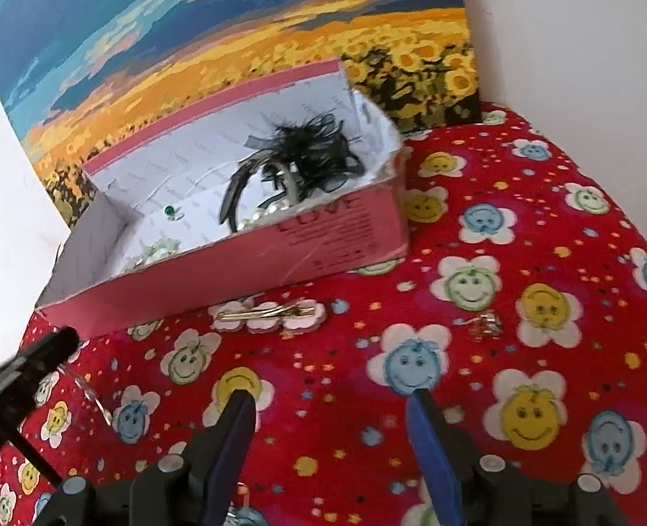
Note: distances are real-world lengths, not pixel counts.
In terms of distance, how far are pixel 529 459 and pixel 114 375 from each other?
0.24 meters

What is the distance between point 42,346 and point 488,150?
331 millimetres

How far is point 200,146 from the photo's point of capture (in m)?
0.30

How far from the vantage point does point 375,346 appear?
0.16 meters

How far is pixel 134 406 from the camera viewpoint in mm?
172

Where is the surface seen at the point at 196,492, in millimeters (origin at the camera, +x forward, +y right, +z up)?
(63, -30, -51)

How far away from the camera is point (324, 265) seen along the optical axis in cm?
19.4

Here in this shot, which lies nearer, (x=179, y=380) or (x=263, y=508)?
(x=263, y=508)

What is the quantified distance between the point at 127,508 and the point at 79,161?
1.252 feet

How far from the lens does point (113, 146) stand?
0.28 metres

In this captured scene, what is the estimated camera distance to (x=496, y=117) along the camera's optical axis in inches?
11.69

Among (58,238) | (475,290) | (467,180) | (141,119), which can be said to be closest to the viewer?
(475,290)

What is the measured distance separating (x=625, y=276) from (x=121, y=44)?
0.43 metres

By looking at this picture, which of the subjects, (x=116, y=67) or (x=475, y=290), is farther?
(x=116, y=67)

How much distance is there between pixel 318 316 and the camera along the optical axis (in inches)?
6.84

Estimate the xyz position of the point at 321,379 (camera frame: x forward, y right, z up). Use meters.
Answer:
(0.156, -0.001, -0.054)

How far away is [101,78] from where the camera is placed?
25.8 centimetres

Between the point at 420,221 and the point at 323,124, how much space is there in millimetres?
117

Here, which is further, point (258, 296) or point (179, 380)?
point (258, 296)

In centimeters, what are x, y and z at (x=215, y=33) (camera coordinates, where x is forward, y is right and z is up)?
(24.9, -9.4, 20.5)

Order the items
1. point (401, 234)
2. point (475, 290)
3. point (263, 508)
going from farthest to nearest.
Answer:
point (401, 234), point (475, 290), point (263, 508)

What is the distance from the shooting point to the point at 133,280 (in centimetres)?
18.4

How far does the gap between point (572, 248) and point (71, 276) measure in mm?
377
